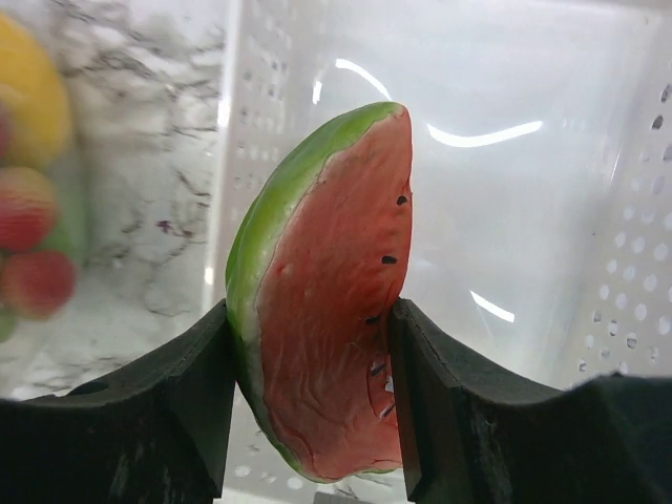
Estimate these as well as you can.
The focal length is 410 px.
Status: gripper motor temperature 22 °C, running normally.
Input: Based on this photo, what's the distance between the slice seen at x=324, y=306 and the point at x=341, y=29? Report lengths in meters. Number only.
Output: 0.186
Input: Which is farther from the spot the photo was taken from, the point at x=613, y=107 or the point at x=18, y=170?
Output: point at x=613, y=107
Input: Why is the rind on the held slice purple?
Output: It's green, not purple.
Input: What is the distance between the camera and the point at x=570, y=229? Report lengths in meters. Number only.
Output: 0.241
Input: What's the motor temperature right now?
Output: The gripper motor temperature is 22 °C.
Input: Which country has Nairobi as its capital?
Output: Nairobi is the capital of Kenya.
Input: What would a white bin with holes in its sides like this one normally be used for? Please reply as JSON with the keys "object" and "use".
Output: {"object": "white perforated bin", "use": "storing and organizing items"}
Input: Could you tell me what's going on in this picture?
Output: Two black gripper fingers are holding what looks like a fake watermelon slice over a white container with holes in its sides. The container sits on a marble-patterned surface. Blurry yellow and red fruit-like objects are visible at the left edge.
